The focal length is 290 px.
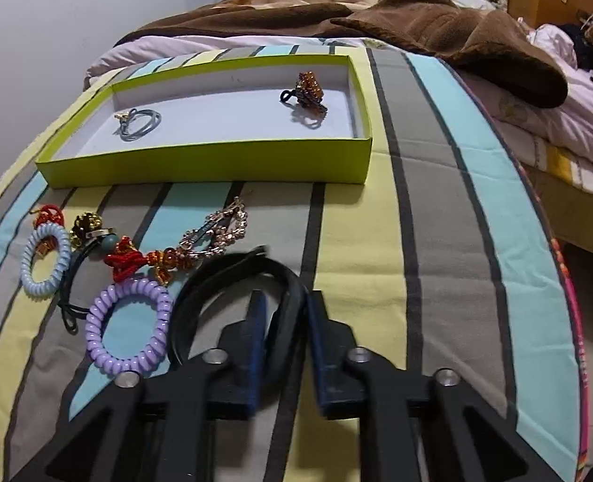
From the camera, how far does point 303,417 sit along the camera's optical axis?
10.0cm

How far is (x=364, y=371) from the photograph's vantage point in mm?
72

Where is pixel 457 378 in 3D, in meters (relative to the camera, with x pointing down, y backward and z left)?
(0.039, -0.065, -0.045)

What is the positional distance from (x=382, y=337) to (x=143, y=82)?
336 mm

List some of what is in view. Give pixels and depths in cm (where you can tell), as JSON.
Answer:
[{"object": "pale blue coil", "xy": [46, 260], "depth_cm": 15.0}, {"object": "lime tray", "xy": [211, 159], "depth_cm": 16.5}, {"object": "purple coil hair tie", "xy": [128, 326]}, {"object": "striped bedspread", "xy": [441, 242], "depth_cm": 14.5}]

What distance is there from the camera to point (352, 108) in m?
0.219

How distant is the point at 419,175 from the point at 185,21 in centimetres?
76.1

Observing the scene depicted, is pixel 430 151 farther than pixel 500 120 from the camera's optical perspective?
No

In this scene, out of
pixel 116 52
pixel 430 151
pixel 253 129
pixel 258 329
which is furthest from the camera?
pixel 116 52

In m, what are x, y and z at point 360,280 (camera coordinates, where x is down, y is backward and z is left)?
(0.019, -0.136, -0.031)

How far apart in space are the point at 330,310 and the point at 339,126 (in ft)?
0.485

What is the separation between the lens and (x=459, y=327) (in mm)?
116

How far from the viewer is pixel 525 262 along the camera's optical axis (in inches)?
5.07

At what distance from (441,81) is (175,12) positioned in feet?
6.135

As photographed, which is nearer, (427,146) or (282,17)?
(427,146)

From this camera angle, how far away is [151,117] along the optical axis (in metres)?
0.230

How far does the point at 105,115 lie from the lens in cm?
25.9

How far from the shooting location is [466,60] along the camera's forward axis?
357 millimetres
